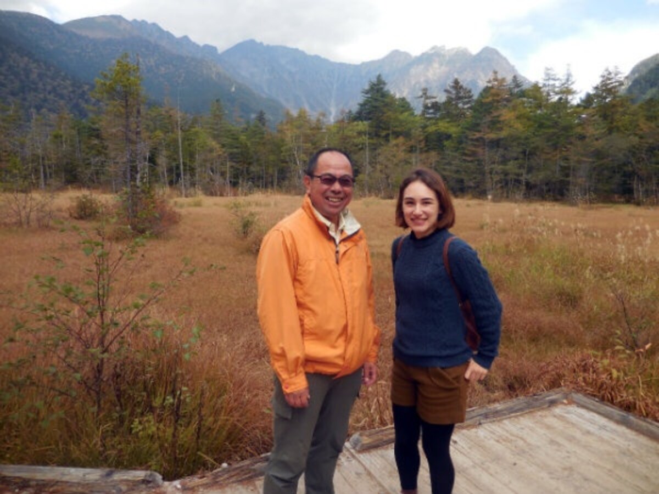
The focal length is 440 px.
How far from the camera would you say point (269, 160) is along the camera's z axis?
42906mm

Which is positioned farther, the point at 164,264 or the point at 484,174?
the point at 484,174

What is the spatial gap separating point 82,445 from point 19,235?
9808 mm

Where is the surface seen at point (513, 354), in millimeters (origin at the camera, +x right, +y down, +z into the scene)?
(1942, 1138, 4594)

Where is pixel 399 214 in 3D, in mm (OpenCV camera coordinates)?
(331, -155, 2062)

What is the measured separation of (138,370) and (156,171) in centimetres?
3660

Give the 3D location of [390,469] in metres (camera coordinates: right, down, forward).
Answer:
(0.34, 1.24, 2.43)

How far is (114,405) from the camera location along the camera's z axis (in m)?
2.83

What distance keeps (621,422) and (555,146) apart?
33080 mm

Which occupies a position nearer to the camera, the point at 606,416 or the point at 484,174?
the point at 606,416

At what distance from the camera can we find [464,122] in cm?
3638

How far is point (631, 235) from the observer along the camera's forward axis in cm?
1120

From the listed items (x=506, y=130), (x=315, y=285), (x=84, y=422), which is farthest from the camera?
(x=506, y=130)

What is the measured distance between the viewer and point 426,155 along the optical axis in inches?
1533

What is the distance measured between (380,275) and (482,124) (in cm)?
3077

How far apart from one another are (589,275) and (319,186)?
644cm

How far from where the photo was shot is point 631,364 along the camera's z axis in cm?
355

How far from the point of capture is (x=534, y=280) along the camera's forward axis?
670 centimetres

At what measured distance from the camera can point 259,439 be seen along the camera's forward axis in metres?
2.81

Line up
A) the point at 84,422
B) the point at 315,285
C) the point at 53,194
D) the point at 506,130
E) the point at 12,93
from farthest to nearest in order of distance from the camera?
the point at 12,93 → the point at 506,130 → the point at 53,194 → the point at 84,422 → the point at 315,285

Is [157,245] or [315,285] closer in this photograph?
[315,285]

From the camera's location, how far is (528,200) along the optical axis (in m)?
29.5

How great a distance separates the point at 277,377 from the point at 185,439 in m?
1.26
